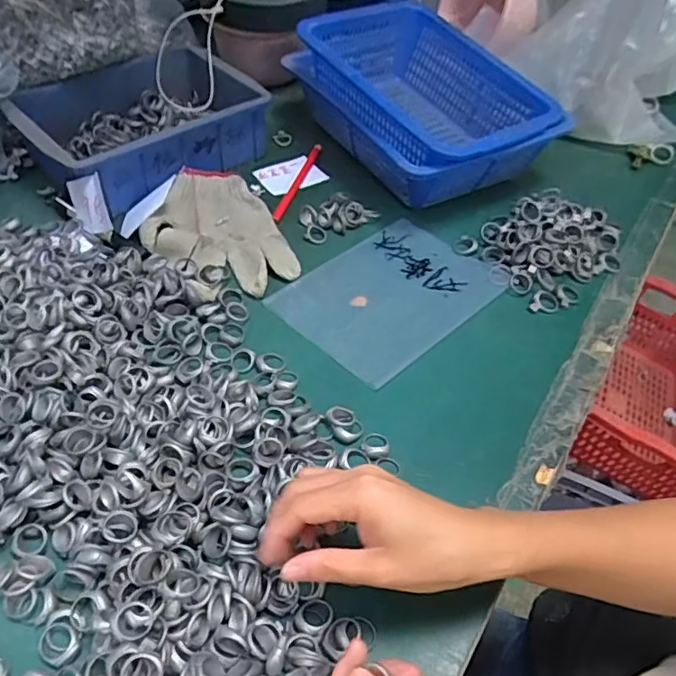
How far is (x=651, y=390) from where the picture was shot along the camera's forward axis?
1158 mm

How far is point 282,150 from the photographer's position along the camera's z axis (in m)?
0.759

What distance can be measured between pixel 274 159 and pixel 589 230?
1.261 feet

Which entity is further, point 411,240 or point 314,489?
point 411,240

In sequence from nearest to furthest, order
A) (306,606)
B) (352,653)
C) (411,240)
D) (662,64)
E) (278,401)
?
(352,653) < (306,606) < (278,401) < (411,240) < (662,64)

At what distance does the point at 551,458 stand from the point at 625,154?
0.507 m

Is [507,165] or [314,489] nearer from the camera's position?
[314,489]

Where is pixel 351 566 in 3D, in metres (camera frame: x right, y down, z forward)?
(0.007, 0.123, 0.296)

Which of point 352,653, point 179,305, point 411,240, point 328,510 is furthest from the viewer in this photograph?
point 411,240

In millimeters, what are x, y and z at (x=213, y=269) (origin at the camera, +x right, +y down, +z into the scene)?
(-119, -63, 557)

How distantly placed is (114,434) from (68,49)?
0.478 meters

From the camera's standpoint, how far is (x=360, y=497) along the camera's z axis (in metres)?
0.296

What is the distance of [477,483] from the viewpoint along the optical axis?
1.388 feet

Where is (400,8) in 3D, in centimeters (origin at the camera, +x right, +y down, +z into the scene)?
(7.8, -40.7, 76.0)

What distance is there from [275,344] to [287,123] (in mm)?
397

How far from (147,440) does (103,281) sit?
178 millimetres

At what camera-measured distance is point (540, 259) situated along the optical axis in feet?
1.882

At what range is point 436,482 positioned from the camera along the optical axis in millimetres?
420

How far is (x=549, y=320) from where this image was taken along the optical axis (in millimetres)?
543

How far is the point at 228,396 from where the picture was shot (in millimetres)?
451

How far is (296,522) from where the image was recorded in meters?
0.308

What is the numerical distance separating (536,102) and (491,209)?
14.0 centimetres
